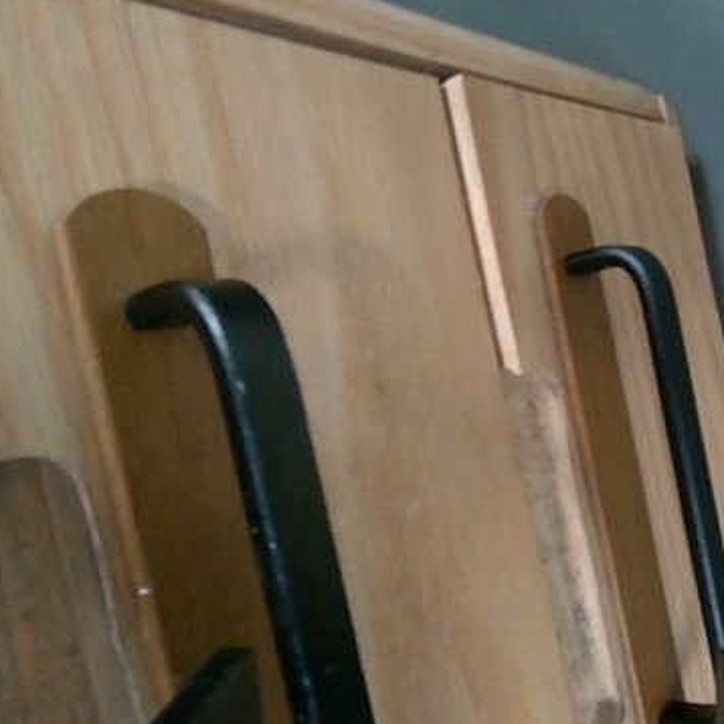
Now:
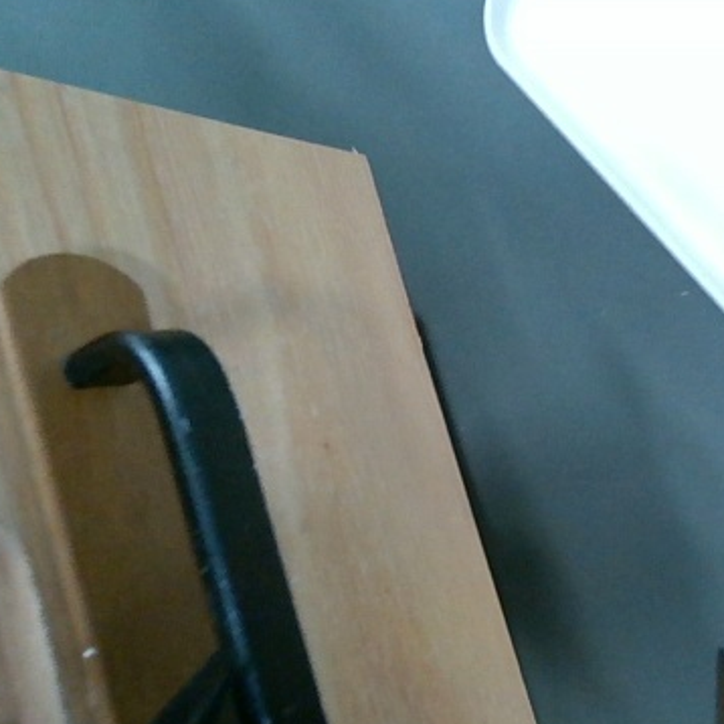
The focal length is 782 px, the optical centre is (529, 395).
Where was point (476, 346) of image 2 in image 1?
out of view
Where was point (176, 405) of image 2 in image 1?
moved
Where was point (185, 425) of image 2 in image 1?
moved
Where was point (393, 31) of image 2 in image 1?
out of view
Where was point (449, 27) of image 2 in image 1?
out of view
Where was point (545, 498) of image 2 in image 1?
out of view
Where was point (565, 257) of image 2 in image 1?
out of view
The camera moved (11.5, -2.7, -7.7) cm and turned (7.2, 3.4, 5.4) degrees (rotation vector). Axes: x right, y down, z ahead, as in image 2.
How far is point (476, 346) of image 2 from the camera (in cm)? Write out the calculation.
Same point in image 1: out of view, so can't triangulate
Estimated depth ~ 43.6 cm
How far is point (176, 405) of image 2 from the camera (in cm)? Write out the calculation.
Same point in image 1: it moved, so can't triangulate
Estimated depth ~ 12.5 cm
